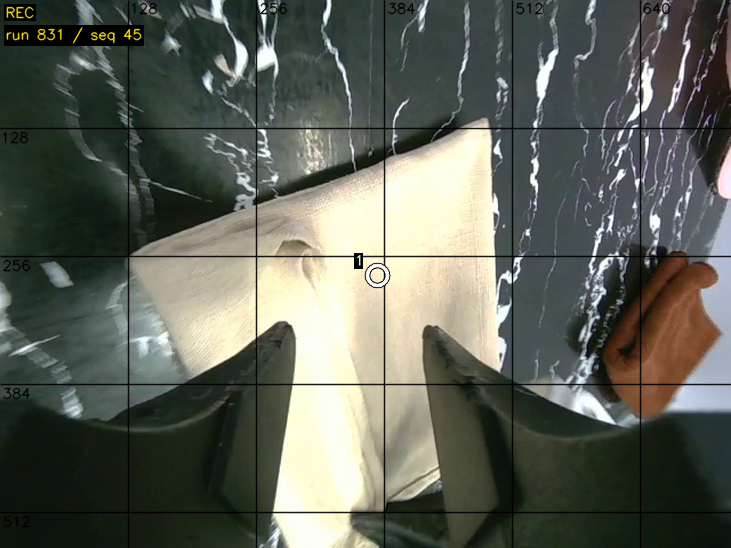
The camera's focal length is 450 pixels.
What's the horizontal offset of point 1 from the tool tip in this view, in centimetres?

Just about 0.7 cm right.

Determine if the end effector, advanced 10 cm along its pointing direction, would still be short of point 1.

No.

